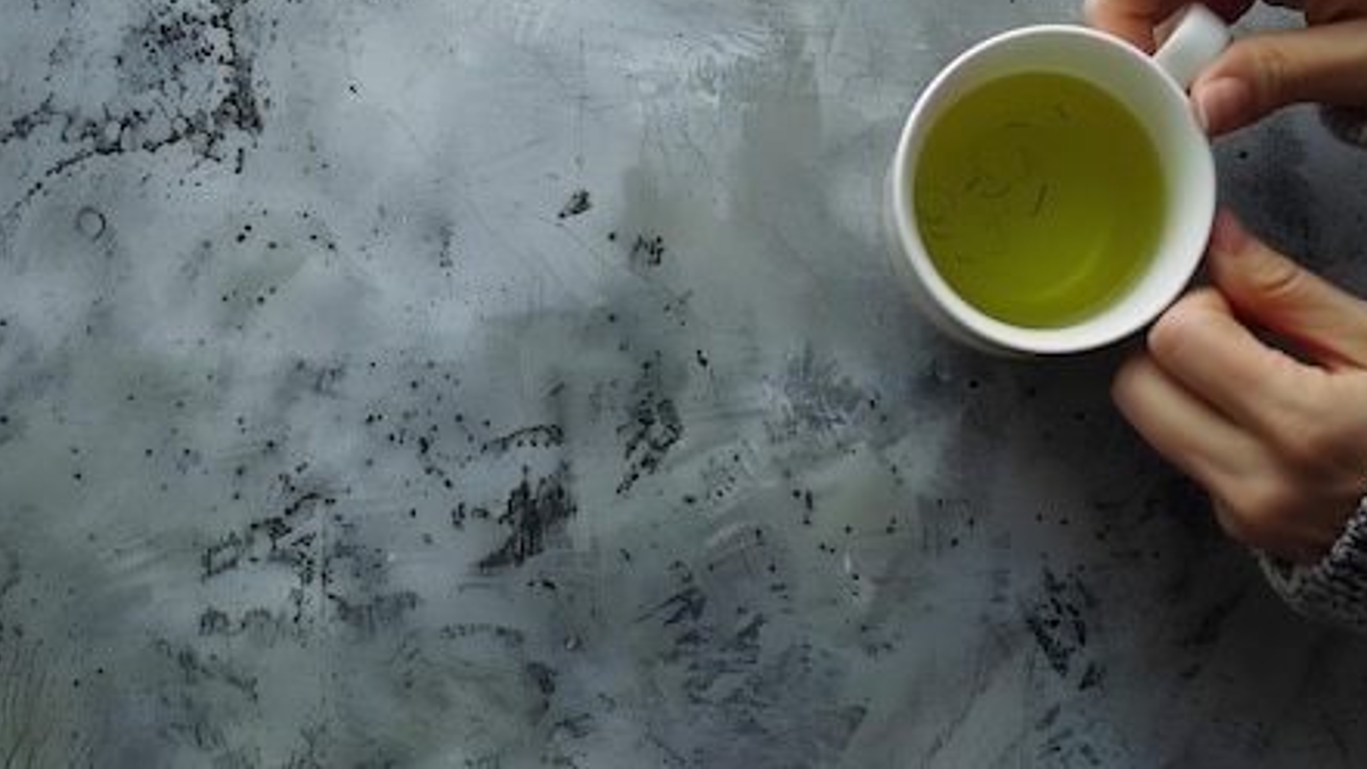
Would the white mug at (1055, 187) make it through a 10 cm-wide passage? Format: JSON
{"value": true}
